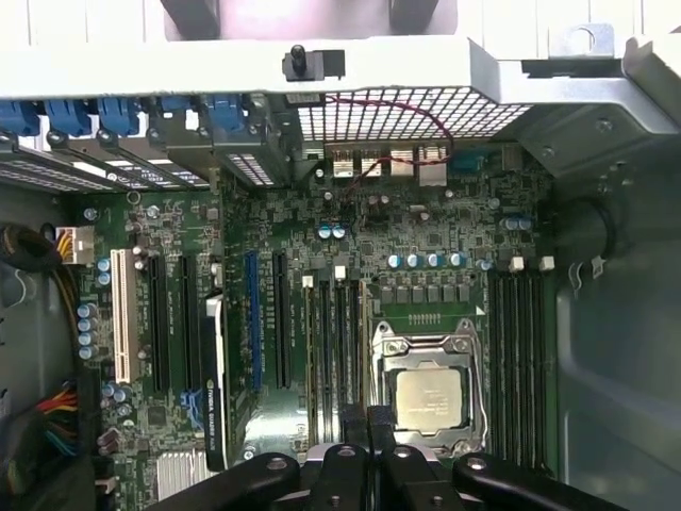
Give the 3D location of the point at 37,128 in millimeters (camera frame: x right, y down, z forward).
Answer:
(-120, -53, 166)

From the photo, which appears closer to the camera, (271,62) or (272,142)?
(271,62)

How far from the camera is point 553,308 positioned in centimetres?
28.8

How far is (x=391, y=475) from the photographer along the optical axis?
0.101 meters

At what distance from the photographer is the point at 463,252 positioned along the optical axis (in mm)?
285

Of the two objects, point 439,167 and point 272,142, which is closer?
point 272,142

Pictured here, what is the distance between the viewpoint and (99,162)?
0.654 feet

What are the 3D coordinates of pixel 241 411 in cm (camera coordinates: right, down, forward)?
(-5.4, 8.3, 23.4)

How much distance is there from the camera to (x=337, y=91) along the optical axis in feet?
0.439

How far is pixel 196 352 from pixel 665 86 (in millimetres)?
275

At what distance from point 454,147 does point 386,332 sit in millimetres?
128

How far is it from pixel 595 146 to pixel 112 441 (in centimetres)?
32.9

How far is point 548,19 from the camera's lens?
0.999 ft

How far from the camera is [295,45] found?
13.2 centimetres

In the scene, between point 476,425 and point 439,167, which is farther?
point 476,425

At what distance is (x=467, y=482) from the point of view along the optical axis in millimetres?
96

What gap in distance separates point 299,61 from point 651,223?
18.4cm
